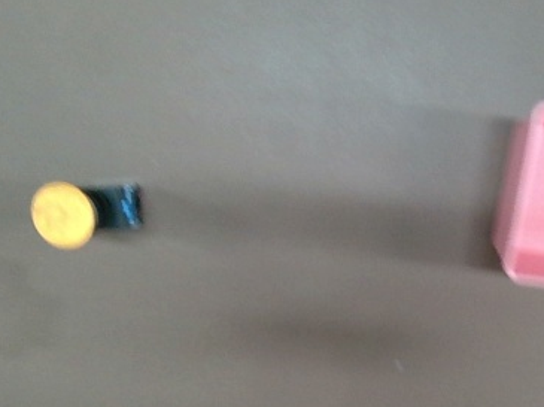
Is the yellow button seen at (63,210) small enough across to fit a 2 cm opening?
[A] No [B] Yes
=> [A]
